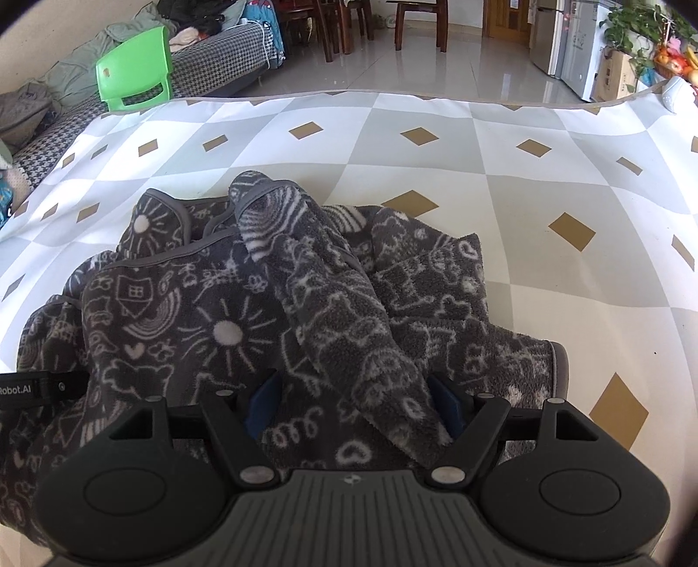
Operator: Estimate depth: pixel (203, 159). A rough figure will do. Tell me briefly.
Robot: The range from the camera to pixel (203, 159) is 0.43 m.
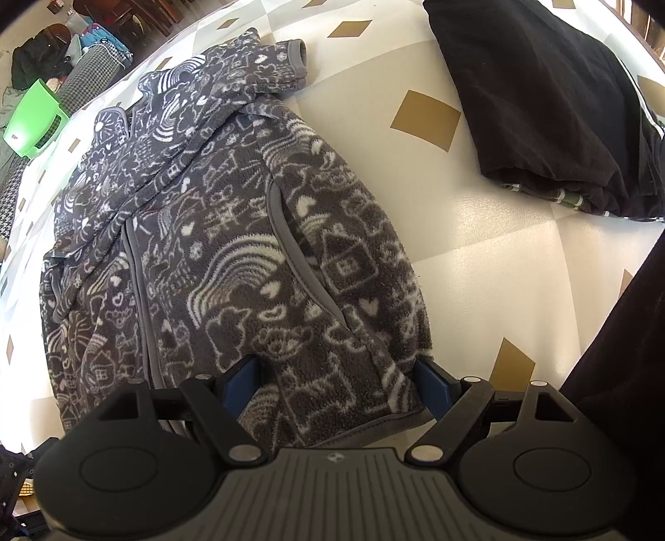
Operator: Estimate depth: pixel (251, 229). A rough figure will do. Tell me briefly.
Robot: The range from the camera to pixel (251, 229) is 0.18 m.
